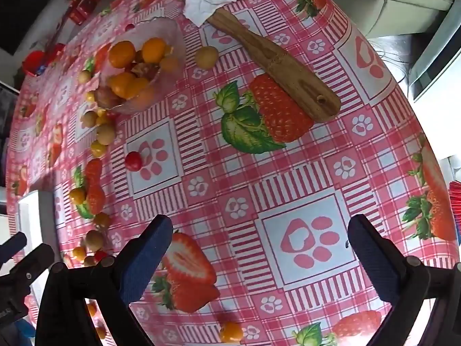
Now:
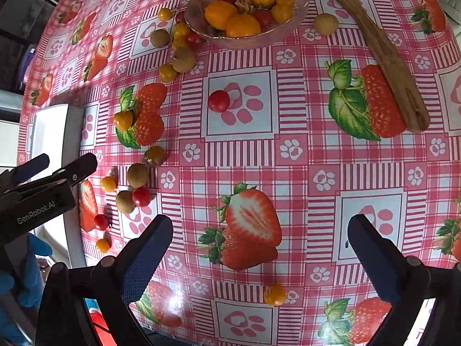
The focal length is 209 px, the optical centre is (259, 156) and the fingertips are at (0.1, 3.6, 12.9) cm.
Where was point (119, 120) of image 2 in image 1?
[73, 196]
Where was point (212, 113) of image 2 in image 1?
[133, 173]
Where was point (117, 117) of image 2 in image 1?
[72, 194]
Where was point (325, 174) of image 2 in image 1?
[236, 201]
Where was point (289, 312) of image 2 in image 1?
out of view
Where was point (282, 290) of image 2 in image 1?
[237, 326]
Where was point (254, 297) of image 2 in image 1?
[217, 338]
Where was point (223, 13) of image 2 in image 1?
[123, 83]
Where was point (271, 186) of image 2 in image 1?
[190, 226]
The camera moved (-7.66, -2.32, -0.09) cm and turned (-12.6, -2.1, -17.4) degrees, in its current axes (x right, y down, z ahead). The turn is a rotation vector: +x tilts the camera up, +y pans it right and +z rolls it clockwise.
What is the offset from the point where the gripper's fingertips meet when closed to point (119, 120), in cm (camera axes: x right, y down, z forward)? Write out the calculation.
Same point in image 1: (73, 196)
Lens distortion: too large to triangulate
Depth ~ 19.8 cm
Right of the camera ~ -16.1 cm
Down from the camera ~ -4.2 cm
From the fingertips = (right, down, depth) - fingertips = (-16.1, -4.2, 19.8) - (0.1, 3.6, 12.9) = (-16.2, -7.8, 6.9) cm
Between the fingers? no
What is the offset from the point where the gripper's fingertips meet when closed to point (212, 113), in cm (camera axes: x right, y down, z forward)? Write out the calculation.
Same point in image 1: (133, 173)
Lens distortion: too large to triangulate
Depth ~ 19.9 cm
Right of the camera ~ -4.6 cm
Down from the camera ~ -4.3 cm
From the fingertips = (right, down, depth) - fingertips = (-4.6, -4.3, 19.9) - (0.1, 3.6, 12.9) = (-4.7, -7.9, 7.0) cm
Between the fingers? no
